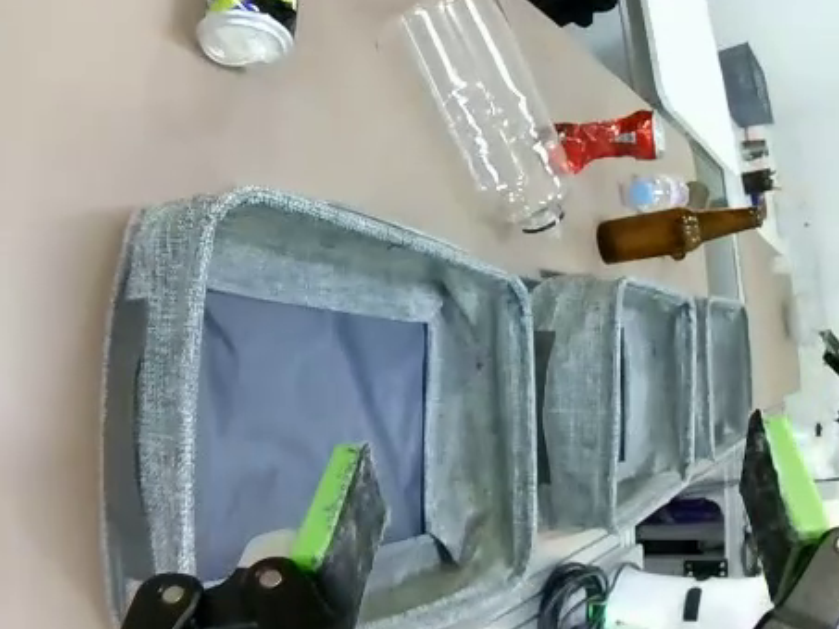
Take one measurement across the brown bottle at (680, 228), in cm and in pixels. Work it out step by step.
Physical size: about 5.7 cm
Edges: (679, 209), (682, 257)
Size in the image = sqrt((682 - 679)^2 + (257 - 209)^2) = 48 px
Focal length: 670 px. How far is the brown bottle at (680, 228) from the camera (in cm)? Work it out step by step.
Depth = focal length * physical size / size in the image = 670 * 5.7 / 48 = 79.6 cm
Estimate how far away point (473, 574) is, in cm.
43.9
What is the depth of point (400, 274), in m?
0.456
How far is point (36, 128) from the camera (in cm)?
28.1
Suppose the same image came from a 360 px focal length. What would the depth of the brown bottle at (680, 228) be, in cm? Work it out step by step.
Depth = focal length * physical size / size in the image = 360 * 5.7 / 48 = 42.8 cm
